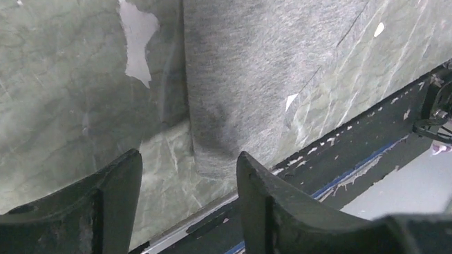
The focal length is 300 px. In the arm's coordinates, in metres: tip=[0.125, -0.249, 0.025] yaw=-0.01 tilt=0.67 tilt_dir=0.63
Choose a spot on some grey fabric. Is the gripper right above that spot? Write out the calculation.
Grey fabric: at (275, 3)
Spot straight below the gripper: (172, 138)
Error right in the picture ≈ 0.060 m
Error up in the picture ≈ 0.067 m
Picture right, in the arm's axes = (cos(yaw), sin(yaw)) = (cos(-0.01), sin(-0.01)) = (1.000, -0.010)
Picture up, in the arm's axes = (-sin(yaw), cos(yaw)) = (0.010, 1.000)
Move = error right * picture right + error up * picture up = 0.060 * (1.000, -0.010) + 0.067 * (0.010, 1.000) = (0.061, 0.066) m
New position = tip + move = (0.125, -0.249) + (0.061, 0.066) = (0.186, -0.183) m
Length of the move = sqrt(0.061^2 + 0.066^2) = 0.090 m
Lined up (within 0.02 m)? 0.090 >= 0.02, so no
